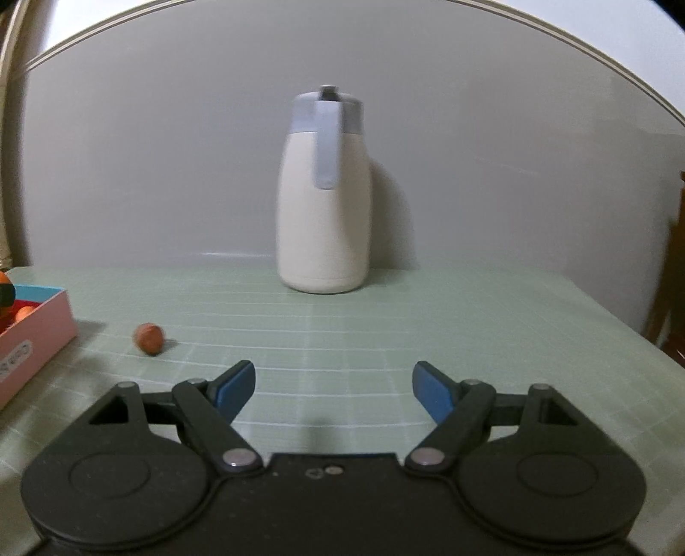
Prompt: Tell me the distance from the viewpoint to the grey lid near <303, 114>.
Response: approx. 35 cm

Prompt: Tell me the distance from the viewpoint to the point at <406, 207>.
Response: approx. 51 cm

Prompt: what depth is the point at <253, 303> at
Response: approx. 39 cm

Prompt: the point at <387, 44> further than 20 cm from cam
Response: yes

